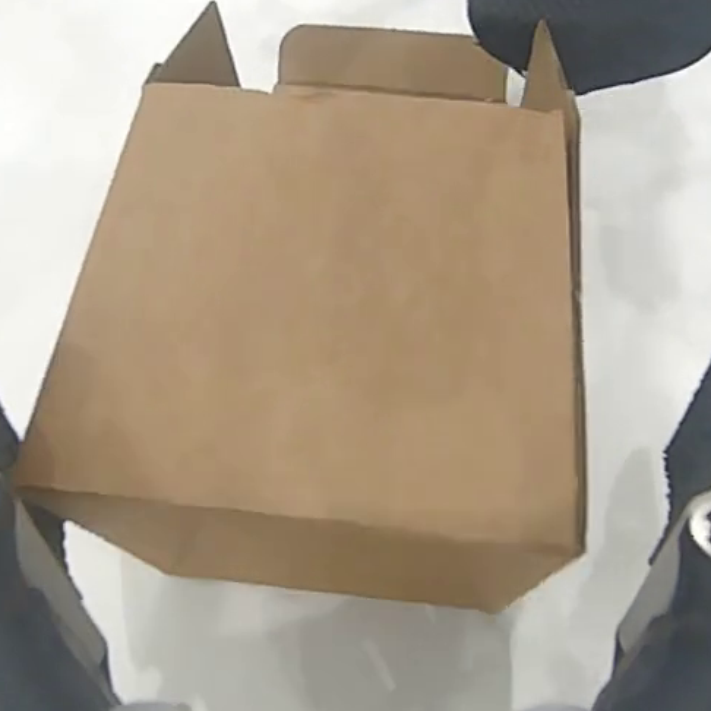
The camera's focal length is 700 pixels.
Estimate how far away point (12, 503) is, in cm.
8.2
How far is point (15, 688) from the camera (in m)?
0.064
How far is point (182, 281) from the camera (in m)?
0.111
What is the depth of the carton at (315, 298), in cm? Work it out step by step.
True span ≈ 8.1 cm
Edge pixels: (79, 272), (579, 328)
Span in the image = sqrt((579 - 79)^2 + (328 - 272)^2) = 503 px
Distance from the camera = focal length * true span / span in the image = 700 * 8.1 / 503 = 11.3 cm
